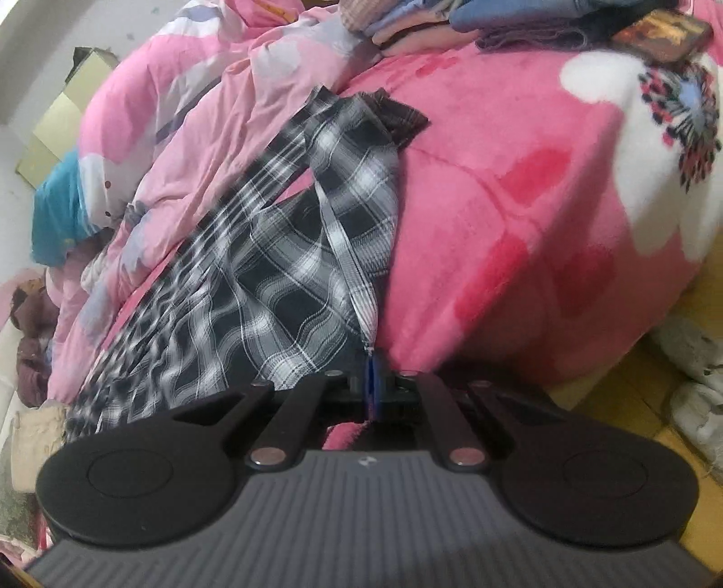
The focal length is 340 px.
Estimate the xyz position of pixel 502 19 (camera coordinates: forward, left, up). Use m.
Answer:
(0.230, -0.128, 0.253)

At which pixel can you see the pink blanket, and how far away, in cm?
[520, 190], 16.1 cm

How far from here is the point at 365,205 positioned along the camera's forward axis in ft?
0.708

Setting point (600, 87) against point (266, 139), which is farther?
point (266, 139)

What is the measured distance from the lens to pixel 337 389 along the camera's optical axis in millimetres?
98

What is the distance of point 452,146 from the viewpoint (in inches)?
8.73

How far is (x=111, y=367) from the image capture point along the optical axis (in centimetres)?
48.0

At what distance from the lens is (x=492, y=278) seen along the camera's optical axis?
14.7 centimetres

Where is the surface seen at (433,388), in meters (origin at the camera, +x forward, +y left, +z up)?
(0.094, -0.019, -0.030)

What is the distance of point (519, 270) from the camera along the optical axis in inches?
5.72

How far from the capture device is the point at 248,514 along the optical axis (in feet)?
0.146

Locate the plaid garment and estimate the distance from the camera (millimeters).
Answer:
(280, 271), 225 millimeters

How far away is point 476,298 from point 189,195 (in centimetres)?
64.1

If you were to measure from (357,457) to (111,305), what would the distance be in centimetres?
96.1

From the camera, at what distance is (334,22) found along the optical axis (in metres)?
0.522

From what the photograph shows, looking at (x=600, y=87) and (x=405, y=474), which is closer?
(x=405, y=474)

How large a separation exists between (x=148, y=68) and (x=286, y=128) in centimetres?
45.6

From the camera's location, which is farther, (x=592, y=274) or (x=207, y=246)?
(x=207, y=246)

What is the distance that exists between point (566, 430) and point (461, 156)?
18.7 cm
